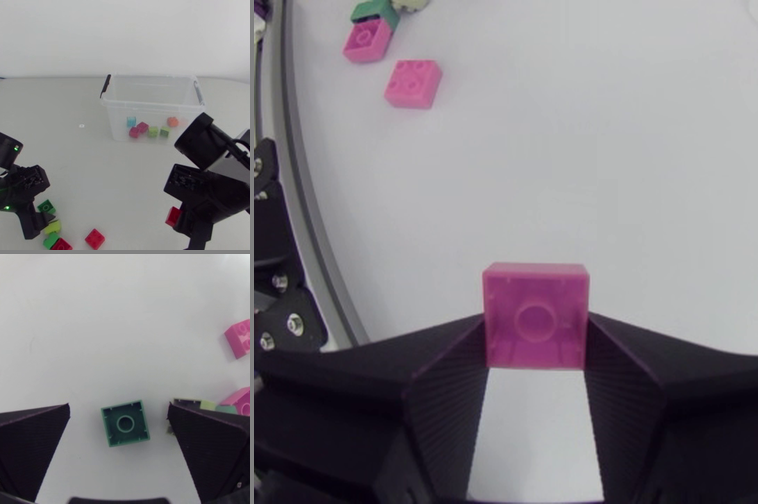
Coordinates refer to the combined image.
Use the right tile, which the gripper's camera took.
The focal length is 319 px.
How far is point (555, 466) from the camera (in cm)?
18.4
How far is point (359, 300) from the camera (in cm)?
19.8
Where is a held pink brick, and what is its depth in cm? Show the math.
Pixel: (534, 311)
Opposite edges: (484, 314), (588, 317)
Size in the image = √((588 − 484)² + (317 − 314)²) = 104 px
Physical size ≈ 3.1 cm
Depth = focal length × physical size / size in the image = 319 × 3.1 / 104 = 9.5 cm
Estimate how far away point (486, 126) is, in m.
0.202
